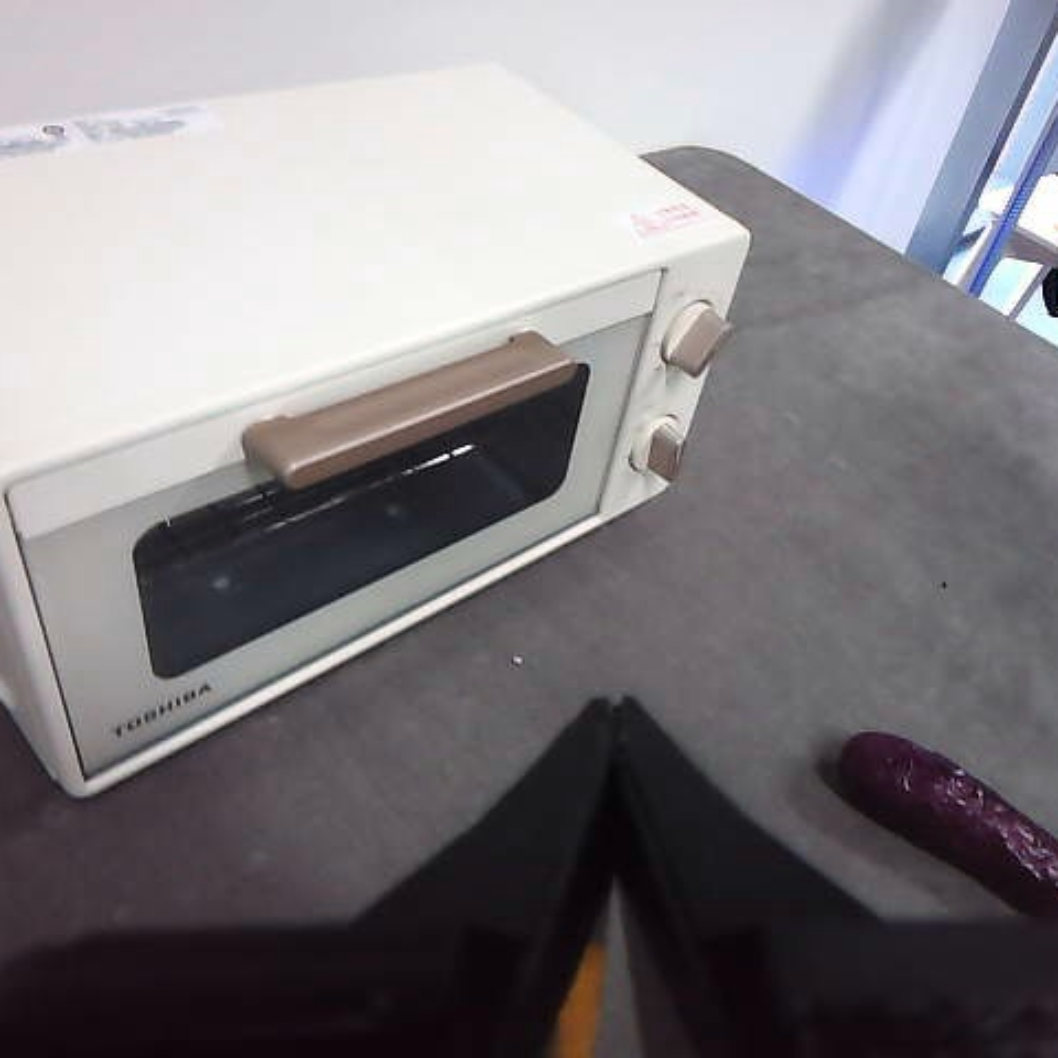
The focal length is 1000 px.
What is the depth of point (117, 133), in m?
0.442
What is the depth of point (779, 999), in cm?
5.2
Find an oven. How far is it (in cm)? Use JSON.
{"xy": [311, 375], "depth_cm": 35.5}
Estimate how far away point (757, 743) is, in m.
0.531
